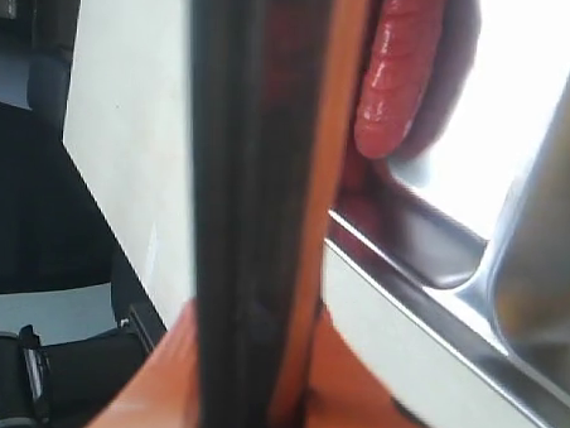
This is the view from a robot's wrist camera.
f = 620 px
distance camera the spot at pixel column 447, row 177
29.2 cm.
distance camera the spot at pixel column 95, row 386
53.3 cm.
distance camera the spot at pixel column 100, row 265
138.1 cm.
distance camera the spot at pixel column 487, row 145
27.4 cm.
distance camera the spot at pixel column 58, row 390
51.3 cm.
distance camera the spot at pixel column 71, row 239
131.8 cm.
